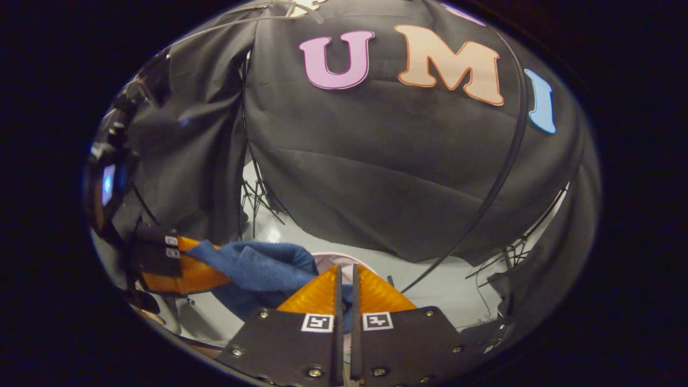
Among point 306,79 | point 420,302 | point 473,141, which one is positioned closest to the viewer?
point 473,141

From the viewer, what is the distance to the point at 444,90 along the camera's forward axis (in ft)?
1.139

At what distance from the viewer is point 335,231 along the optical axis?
3.347ft

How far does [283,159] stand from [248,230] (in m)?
0.900

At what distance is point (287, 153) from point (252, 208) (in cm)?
73.8

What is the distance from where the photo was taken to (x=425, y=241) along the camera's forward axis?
75.1 centimetres

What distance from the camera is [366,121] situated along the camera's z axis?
532 mm

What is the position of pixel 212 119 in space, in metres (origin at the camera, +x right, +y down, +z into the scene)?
(-0.628, -0.420, 0.537)

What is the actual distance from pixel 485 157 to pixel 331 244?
1.070 meters

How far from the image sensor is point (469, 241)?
69.8cm

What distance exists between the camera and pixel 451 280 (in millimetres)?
838

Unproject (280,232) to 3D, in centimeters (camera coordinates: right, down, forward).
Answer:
(-51.5, 31.1, 125.8)

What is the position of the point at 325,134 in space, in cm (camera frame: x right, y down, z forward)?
(-7.6, -28.3, 62.4)

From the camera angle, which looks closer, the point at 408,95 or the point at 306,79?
the point at 408,95

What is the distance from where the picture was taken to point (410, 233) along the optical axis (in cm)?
75.6

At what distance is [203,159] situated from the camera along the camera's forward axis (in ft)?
1.954

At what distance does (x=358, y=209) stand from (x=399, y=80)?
62.9 cm

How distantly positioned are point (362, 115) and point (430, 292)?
3.745 feet

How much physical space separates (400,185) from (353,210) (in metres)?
0.276

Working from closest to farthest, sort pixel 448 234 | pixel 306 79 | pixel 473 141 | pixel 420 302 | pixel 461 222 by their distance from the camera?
pixel 473 141 → pixel 306 79 → pixel 461 222 → pixel 448 234 → pixel 420 302

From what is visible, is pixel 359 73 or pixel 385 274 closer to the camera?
pixel 359 73

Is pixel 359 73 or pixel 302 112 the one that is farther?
pixel 302 112

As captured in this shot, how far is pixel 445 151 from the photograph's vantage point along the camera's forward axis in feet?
1.542
